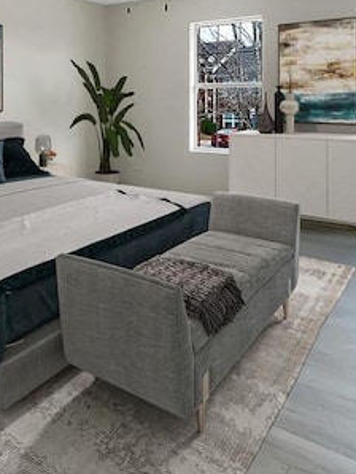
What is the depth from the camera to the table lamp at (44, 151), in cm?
521.1
